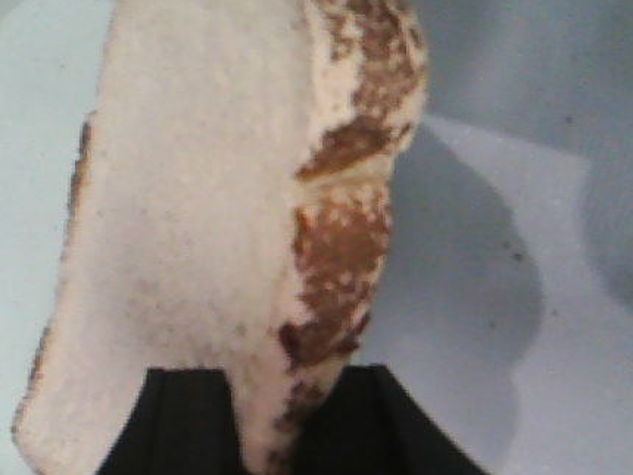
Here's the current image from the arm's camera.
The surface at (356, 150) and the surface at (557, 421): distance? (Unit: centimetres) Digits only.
6.6
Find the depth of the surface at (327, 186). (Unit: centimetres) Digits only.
9.2
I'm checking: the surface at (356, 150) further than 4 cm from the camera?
Yes.
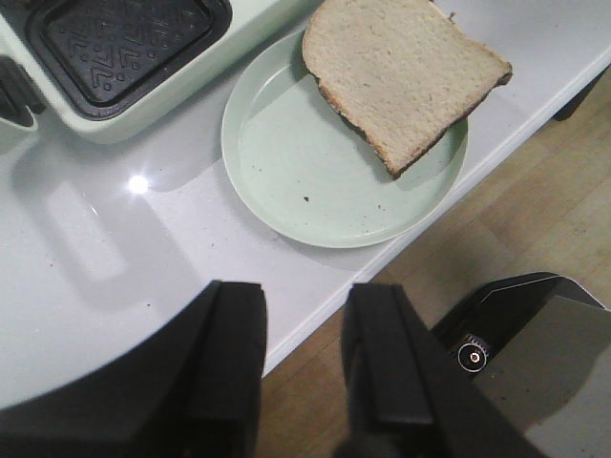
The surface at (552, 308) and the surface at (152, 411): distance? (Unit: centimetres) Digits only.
87.8
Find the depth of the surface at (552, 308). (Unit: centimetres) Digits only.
81.0
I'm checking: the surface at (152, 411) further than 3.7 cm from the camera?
Yes.
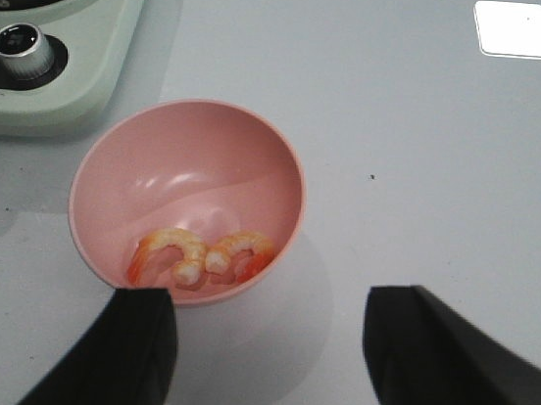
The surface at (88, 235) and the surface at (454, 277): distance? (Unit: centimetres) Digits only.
22.5
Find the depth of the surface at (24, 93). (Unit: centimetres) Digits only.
30.5
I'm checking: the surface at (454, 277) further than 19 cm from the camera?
Yes.
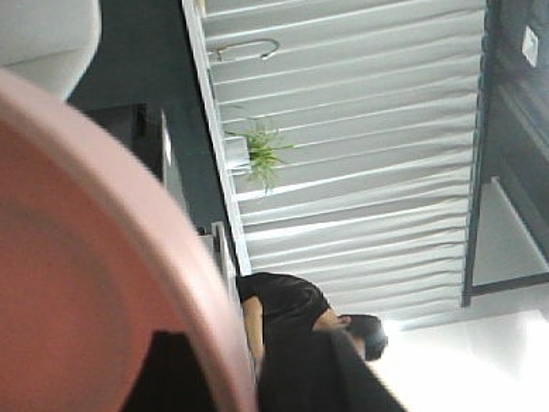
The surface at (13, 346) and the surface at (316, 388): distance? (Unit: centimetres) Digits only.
9.0
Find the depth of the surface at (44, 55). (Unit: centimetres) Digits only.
111.6
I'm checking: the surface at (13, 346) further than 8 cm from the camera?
Yes.
